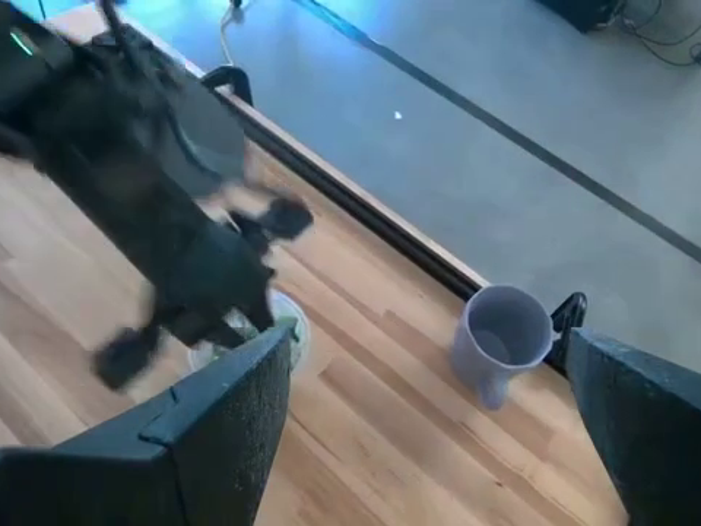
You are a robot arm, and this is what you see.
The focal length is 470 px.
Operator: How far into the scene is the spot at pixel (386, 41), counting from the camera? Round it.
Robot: 222 centimetres
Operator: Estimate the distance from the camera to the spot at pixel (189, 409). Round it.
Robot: 7 centimetres
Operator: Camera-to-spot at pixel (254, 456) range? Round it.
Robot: 9 centimetres
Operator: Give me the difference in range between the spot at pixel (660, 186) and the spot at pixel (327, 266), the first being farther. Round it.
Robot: 128 centimetres
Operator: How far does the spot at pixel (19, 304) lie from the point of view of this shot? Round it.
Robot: 53 centimetres
